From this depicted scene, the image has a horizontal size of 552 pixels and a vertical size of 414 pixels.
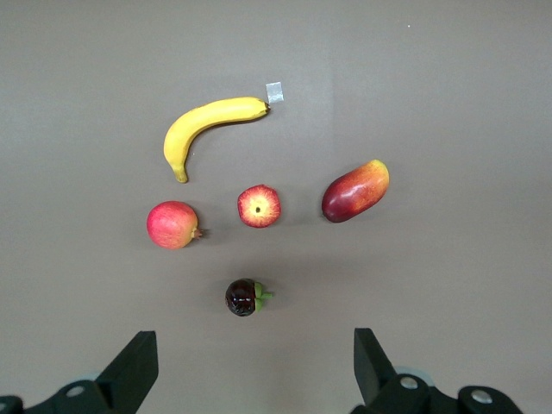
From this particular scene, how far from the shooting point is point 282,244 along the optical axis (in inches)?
22.72

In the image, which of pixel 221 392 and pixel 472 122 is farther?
pixel 221 392

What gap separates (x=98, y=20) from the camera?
0.516 meters

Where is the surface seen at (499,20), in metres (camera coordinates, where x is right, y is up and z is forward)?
(0.335, 0.289, 0.503)

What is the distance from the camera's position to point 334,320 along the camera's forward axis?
1.971 feet

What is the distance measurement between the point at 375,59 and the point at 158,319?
0.579 metres

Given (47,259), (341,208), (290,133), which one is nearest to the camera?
(341,208)

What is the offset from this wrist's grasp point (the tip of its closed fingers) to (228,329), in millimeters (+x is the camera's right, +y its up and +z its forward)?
(-80, -154, 445)

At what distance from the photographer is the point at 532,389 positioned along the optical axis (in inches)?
24.33

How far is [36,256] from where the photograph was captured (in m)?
0.591

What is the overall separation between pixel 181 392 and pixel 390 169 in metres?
0.564

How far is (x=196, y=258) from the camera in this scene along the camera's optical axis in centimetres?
58.5

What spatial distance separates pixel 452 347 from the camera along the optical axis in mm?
605

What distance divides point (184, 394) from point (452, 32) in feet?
2.564

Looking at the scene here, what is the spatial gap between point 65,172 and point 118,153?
3.96 inches

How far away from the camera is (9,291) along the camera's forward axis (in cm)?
60.5

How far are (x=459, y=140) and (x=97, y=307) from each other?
2.270 ft

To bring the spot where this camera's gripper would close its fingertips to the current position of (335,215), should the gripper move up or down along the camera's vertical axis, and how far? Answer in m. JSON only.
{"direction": "up", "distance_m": 0.055}

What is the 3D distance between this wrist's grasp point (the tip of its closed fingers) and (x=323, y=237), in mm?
418

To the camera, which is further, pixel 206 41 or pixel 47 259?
pixel 47 259

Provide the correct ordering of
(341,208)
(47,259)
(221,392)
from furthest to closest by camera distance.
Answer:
1. (221,392)
2. (47,259)
3. (341,208)

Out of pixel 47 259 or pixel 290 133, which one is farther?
pixel 47 259

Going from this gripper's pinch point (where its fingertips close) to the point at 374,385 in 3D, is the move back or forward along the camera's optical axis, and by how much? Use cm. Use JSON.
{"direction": "back", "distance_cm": 4.7}

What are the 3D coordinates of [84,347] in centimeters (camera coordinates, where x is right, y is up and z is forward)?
(-36.6, -25.7, 62.4)

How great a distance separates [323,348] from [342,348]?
36mm

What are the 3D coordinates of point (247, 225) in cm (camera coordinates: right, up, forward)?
(-4.8, -2.3, 51.9)

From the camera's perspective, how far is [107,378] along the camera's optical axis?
115 mm
